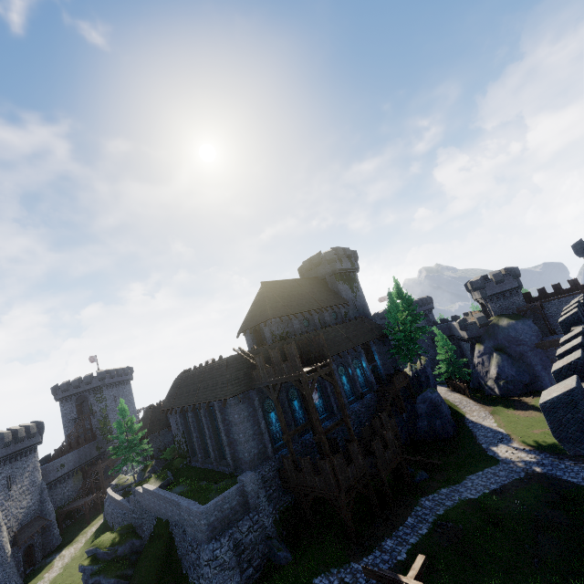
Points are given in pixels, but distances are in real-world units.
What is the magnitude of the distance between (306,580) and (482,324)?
45179 mm

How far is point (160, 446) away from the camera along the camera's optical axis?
132 feet

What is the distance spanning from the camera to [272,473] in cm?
2328

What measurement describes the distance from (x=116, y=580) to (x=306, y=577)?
20140mm

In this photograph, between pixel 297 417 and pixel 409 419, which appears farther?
pixel 409 419

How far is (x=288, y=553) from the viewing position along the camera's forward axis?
19.3 meters

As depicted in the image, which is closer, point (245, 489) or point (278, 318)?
point (245, 489)

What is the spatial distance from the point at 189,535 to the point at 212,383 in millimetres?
10676

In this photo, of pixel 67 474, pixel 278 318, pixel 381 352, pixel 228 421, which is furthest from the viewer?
pixel 67 474

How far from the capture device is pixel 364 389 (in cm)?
3538

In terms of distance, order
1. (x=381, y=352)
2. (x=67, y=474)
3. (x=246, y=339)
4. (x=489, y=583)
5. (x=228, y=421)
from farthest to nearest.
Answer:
(x=67, y=474)
(x=381, y=352)
(x=246, y=339)
(x=228, y=421)
(x=489, y=583)

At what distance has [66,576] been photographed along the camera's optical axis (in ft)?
106

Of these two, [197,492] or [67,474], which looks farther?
[67,474]

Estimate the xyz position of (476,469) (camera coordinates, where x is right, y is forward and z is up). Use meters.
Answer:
(17.17, 27.14, -16.50)

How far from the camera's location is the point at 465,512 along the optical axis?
20688 millimetres

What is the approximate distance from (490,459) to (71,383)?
73.8 m

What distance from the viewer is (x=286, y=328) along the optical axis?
34.4 m

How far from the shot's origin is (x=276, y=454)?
2481 cm

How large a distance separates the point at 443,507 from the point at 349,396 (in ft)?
43.6

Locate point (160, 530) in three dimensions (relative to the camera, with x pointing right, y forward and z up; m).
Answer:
(-11.18, 24.75, -20.23)

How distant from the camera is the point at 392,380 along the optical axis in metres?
34.1

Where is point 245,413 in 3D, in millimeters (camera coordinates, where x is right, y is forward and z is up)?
(-3837, 24312, -10143)

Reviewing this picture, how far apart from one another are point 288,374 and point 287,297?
1739 centimetres
